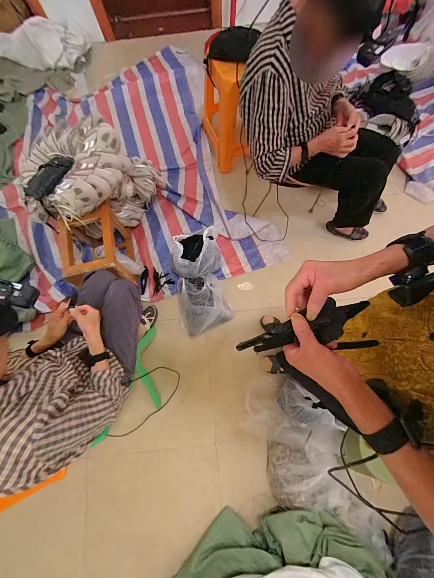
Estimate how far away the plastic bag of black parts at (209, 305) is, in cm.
118.7
